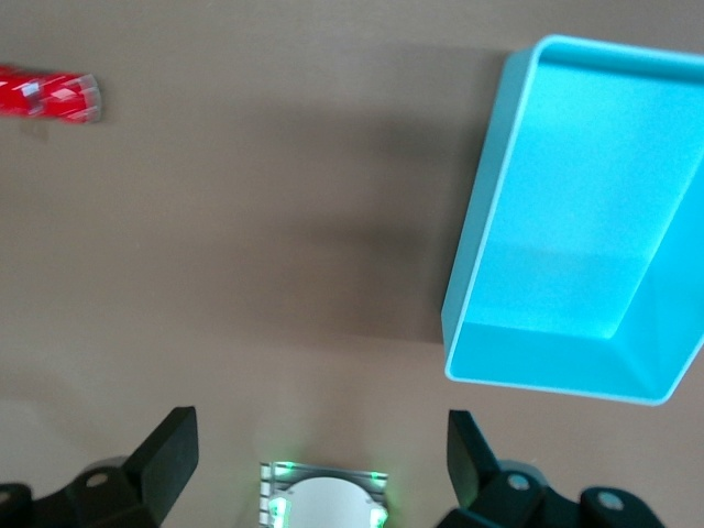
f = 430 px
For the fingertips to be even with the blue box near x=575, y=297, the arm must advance thirteen inches.
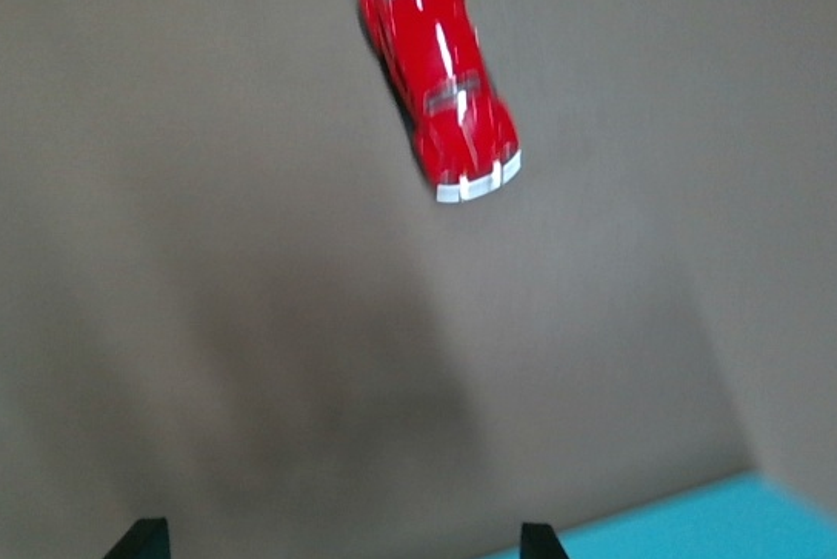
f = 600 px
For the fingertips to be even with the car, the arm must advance five inches.
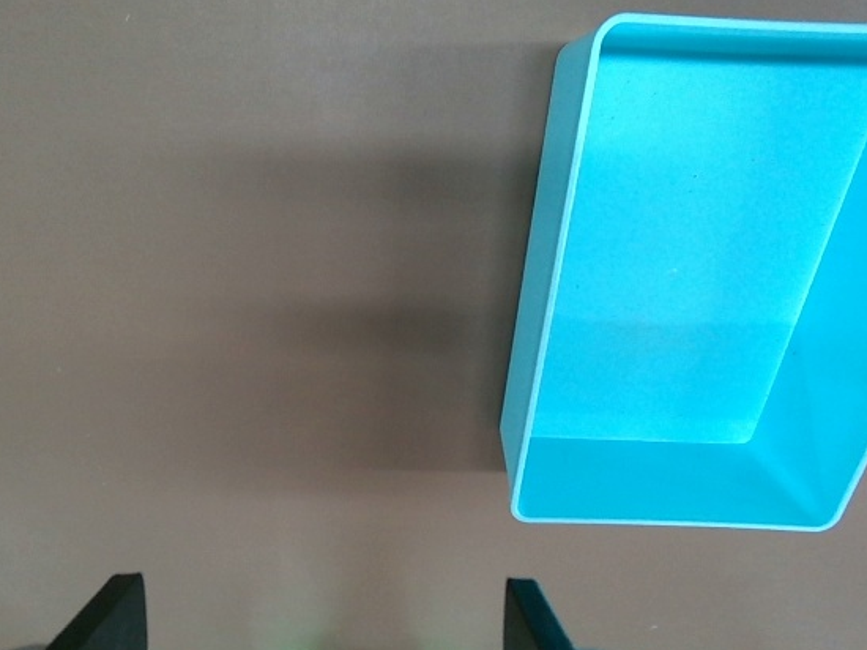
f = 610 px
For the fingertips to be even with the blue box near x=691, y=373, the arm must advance thirteen inches.
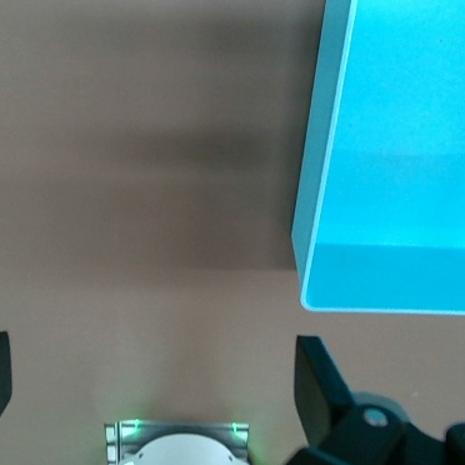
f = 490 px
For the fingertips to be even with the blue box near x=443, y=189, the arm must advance thirteen inches.
